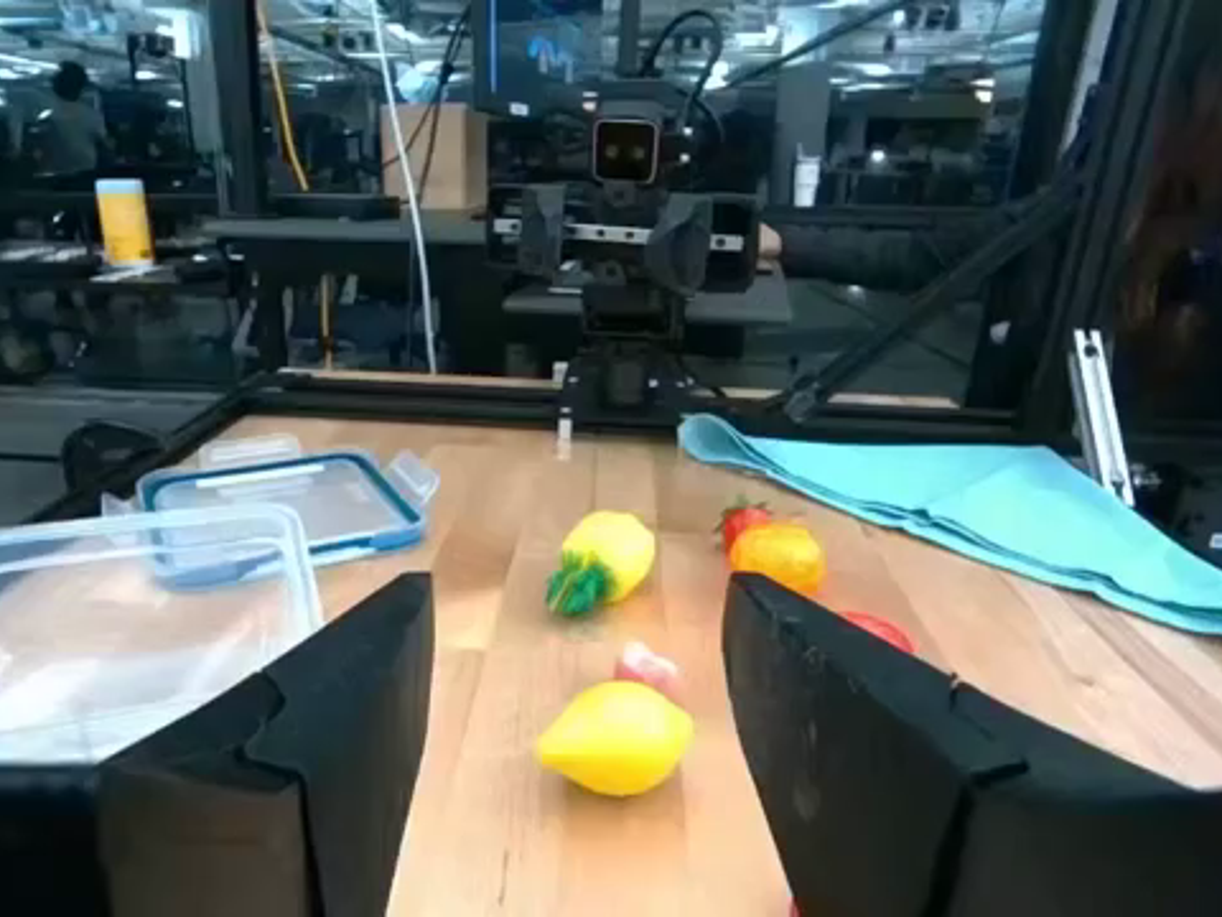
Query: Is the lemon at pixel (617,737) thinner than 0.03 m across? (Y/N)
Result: N
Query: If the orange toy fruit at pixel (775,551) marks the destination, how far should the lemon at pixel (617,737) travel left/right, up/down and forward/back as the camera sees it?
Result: Right: 0.109 m, up: 0.055 m and forward: 0.152 m
